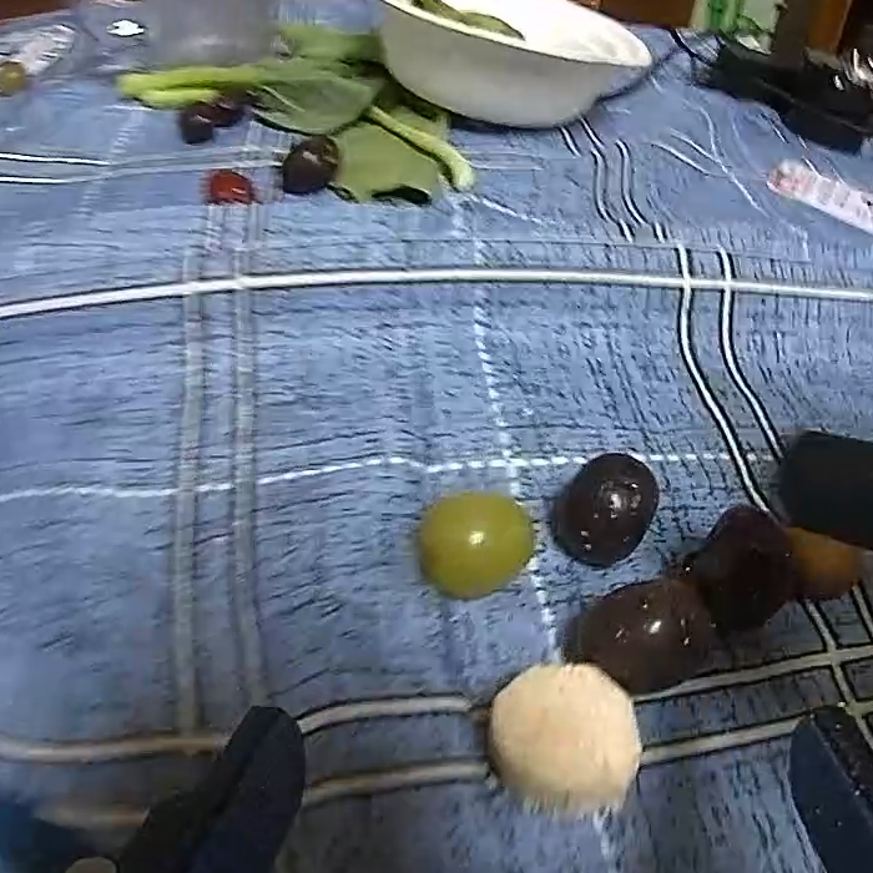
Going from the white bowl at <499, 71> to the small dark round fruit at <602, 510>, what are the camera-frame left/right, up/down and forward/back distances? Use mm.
right 35 millimeters / down 198 millimeters / back 128 millimeters
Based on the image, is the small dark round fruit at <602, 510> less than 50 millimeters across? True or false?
true
